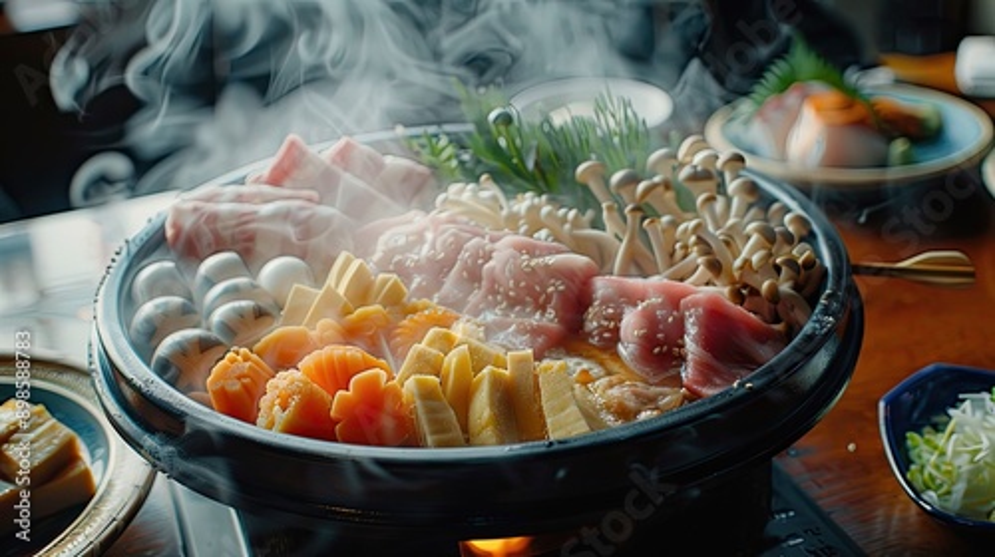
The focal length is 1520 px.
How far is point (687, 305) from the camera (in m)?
0.620
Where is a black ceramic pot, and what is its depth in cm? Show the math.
Position in the image: (486, 474)
Opposite edges: (140, 450), (838, 396)
Size in the image = √((838 − 140)² + (450 − 396)²) = 700 px
Actual size ≈ 24.7 cm
Depth = focal length × actual size / size in the image = 1520 × 24.7 / 700 = 53.6 cm
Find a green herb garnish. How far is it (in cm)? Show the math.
Position in the image: (538, 146)
Opposite edges: (408, 146), (655, 146)
Size in the image = 655 − 408 = 247 px
Actual size ≈ 12.5 cm
Depth = focal length × actual size / size in the image = 1520 × 12.5 / 247 = 76.9 cm
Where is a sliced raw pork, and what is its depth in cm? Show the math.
Position in the image: (255, 225)
Opposite edges: (166, 219), (349, 231)
Size in the image = √((349 − 166)² + (231 − 219)²) = 183 px
Actual size ≈ 8.4 cm
Depth = focal length × actual size / size in the image = 1520 × 8.4 / 183 = 69.8 cm
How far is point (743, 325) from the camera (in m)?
0.609
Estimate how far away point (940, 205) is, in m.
0.864
